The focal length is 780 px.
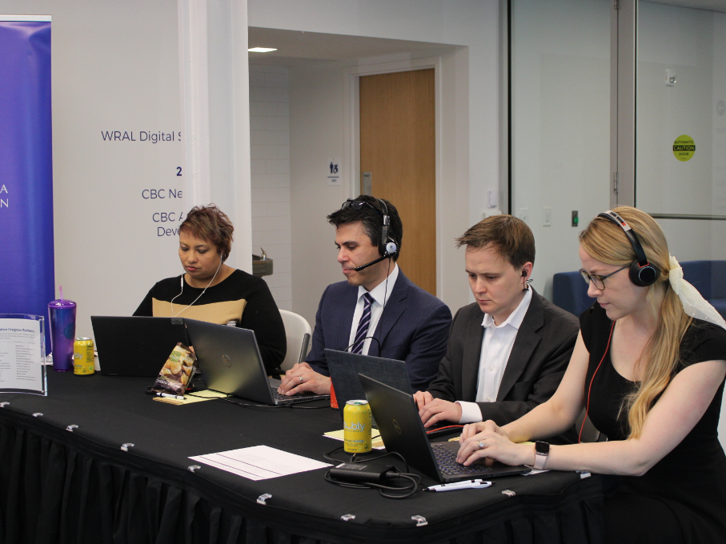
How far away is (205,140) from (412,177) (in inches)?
88.6

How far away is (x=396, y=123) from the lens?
19.3 ft

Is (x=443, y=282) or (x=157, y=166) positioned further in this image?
(x=443, y=282)

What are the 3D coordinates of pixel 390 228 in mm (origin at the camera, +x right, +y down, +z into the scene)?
(90, -145, 2609)

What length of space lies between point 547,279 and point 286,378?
3130 mm

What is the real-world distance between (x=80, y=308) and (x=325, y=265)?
2477mm

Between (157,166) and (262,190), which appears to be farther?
(262,190)

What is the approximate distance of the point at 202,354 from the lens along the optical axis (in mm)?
2454

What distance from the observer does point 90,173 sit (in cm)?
418

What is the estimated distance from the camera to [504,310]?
86.0 inches

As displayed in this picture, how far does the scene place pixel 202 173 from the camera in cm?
388

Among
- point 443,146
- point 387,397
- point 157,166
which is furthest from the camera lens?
point 443,146

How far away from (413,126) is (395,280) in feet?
11.1

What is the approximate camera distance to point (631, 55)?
4353mm

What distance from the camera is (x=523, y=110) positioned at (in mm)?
5344

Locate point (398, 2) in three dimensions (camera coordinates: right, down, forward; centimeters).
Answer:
(23, -176, 513)

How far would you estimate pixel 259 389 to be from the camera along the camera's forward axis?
2.29 metres

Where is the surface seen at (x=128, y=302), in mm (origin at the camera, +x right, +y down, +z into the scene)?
(-1286, 165, 4287)

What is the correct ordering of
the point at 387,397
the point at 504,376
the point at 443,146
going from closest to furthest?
the point at 387,397, the point at 504,376, the point at 443,146

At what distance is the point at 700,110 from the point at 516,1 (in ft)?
5.94

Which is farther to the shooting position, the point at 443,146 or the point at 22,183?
the point at 443,146

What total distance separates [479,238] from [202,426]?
907mm

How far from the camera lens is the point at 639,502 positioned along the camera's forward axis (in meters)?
1.80
